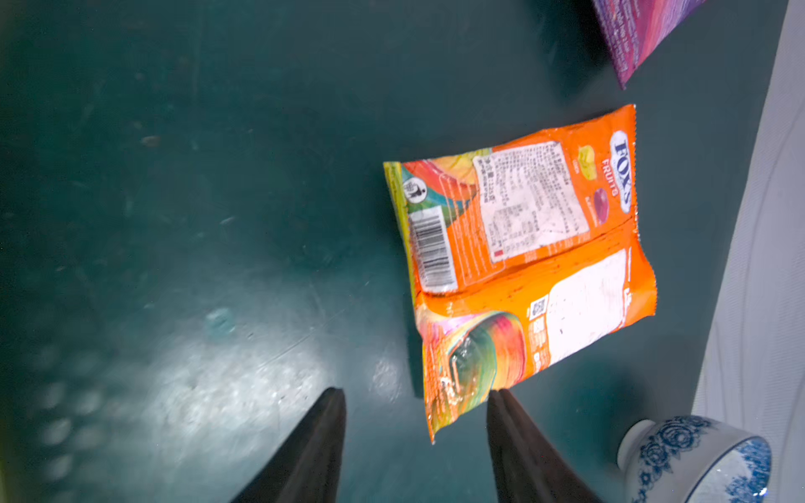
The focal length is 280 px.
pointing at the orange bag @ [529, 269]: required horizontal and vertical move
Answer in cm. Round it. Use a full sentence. Aligning the claw with the orange bag in the gripper's frame takes 6cm to the right and 1cm up.
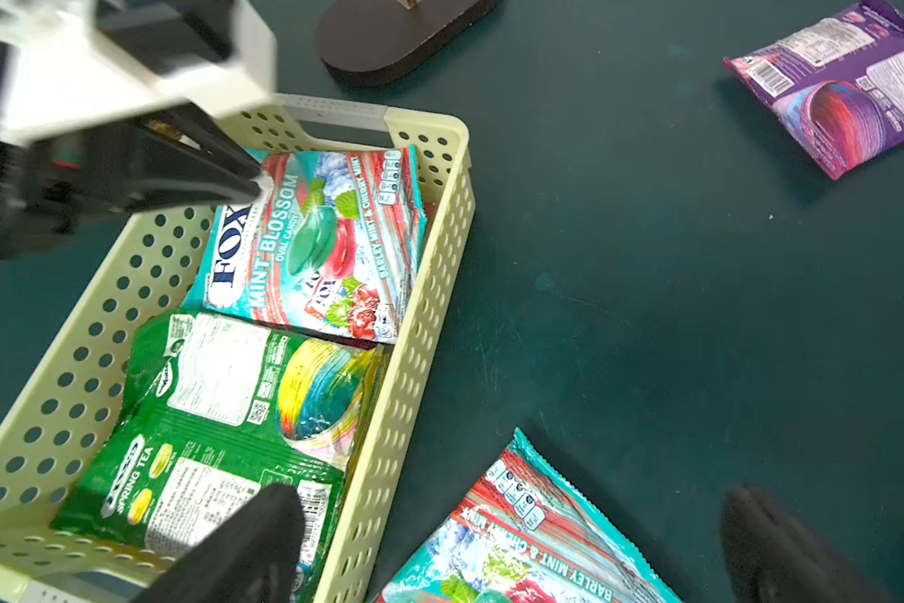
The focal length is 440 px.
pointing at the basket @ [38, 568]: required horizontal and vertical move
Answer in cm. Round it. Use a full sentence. Aligning the claw with the basket in the gripper's frame takes 23cm to the left and 14cm down.
